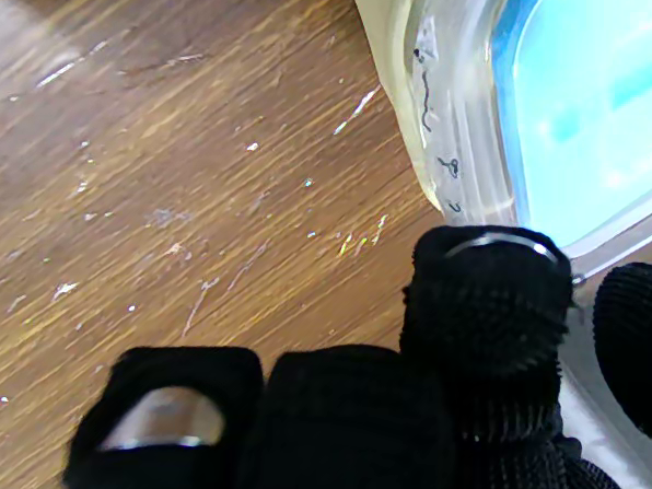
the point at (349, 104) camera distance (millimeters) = 185
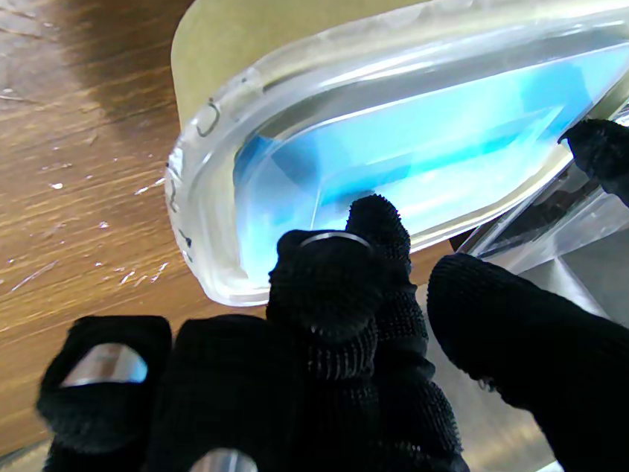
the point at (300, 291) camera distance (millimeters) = 62
